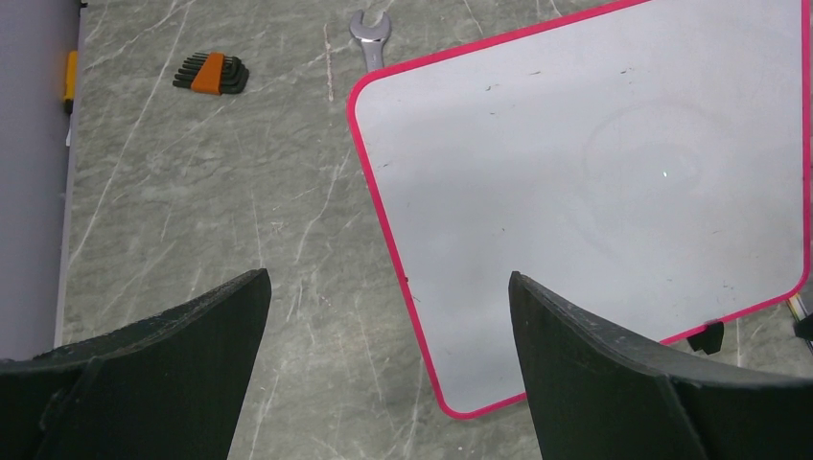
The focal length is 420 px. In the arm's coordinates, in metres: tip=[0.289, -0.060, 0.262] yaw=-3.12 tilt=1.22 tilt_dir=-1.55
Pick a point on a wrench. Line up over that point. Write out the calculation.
Wrench: pixel (371, 37)
Spot straight below the gripper: (396, 337)
Error right in the image ≈ -0.036 m
Error up in the image ≈ 0.331 m
Image right, in the arm's axes = (cos(yaw), sin(yaw)) = (cos(-3.12), sin(-3.12)) = (-1.000, -0.022)
Image up, in the arm's axes = (-sin(yaw), cos(yaw)) = (0.022, -1.000)
Move = error right × image right + error up × image up = -0.036 × (-1.000, -0.022) + 0.331 × (0.022, -1.000) = (0.043, -0.330) m
Goal = tip + move = (0.289, -0.060) + (0.043, -0.330) = (0.332, -0.390) m
Distance to move = √(0.043² + (-0.330)²) = 0.333 m
Lined up to begin with (within 0.02 m)? 0.333 ≥ 0.02, so no
